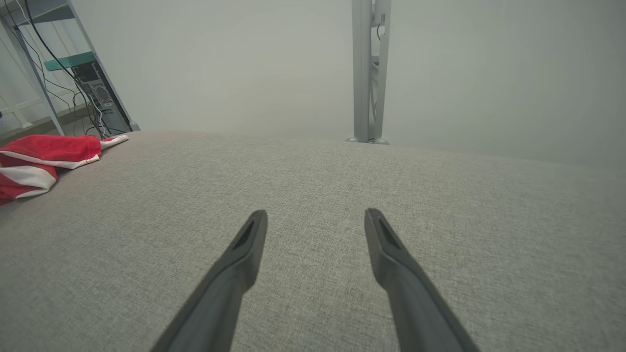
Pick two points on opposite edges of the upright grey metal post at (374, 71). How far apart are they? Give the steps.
True size ~ 7.3 cm
Edges: (353, 71), (386, 71)
Size in pixels = 386 - 353 = 33 px
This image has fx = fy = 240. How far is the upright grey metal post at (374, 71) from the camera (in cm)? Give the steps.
Distance = focal length * true size / size in pixels = 240 * 7.3 / 33 = 53.1 cm
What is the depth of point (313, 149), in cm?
33.5
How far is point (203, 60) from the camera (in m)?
0.703
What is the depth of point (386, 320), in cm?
13.2
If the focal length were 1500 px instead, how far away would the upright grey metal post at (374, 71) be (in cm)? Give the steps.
Distance = focal length * true size / size in pixels = 1500 * 7.3 / 33 = 331.8 cm
